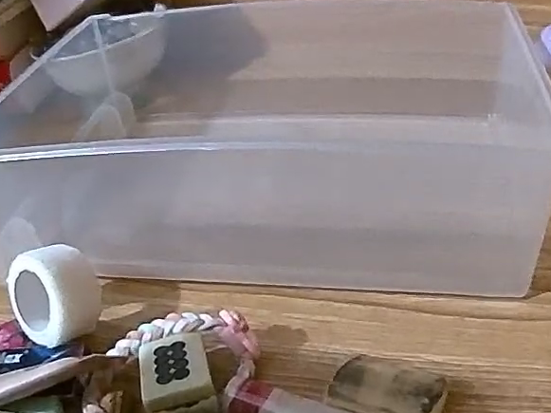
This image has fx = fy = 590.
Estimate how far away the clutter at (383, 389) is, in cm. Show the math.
Real span ≈ 3.9 cm
Edge pixels: (334, 375), (443, 408)
Apparent span = √((443 - 334)² + (408 - 375)²) = 114 px
Distance = focal length × real span / apparent span = 590 × 3.9 / 114 = 20.2 cm
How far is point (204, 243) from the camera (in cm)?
23.7
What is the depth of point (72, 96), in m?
0.316
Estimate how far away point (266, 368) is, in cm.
22.0
